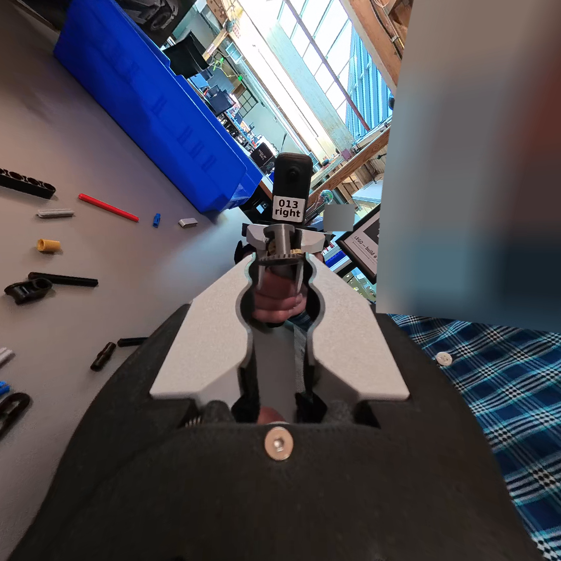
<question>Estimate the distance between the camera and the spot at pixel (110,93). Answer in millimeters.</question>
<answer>317 millimeters</answer>
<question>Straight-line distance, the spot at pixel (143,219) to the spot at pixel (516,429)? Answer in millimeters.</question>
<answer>355 millimeters</answer>
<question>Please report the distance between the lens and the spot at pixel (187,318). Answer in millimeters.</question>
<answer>87 millimeters</answer>
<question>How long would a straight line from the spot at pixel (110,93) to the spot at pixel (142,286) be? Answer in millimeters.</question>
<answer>314 millimeters</answer>
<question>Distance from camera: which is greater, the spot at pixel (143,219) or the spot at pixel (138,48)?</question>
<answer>The spot at pixel (138,48)</answer>
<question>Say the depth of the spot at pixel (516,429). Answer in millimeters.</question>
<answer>163 millimeters</answer>
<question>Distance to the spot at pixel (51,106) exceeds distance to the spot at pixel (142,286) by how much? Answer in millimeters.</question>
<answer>51 millimeters</answer>
